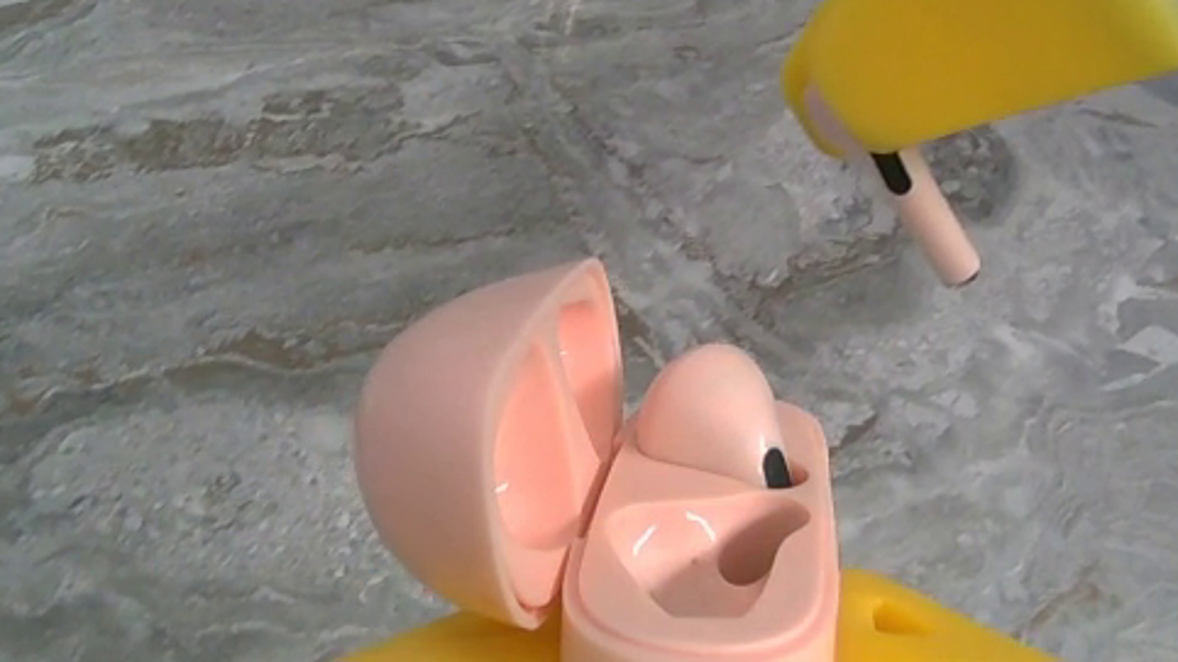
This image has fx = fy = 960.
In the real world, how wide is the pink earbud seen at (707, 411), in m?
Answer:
My estimate is 0.011 metres.
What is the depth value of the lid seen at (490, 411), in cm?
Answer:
It's 6.2 centimetres away.
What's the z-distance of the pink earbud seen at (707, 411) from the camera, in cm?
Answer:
The pink earbud seen at (707, 411) sits about 7.6 centimetres away.
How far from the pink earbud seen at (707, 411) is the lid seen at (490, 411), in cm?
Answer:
Approximately 2.1 centimetres.
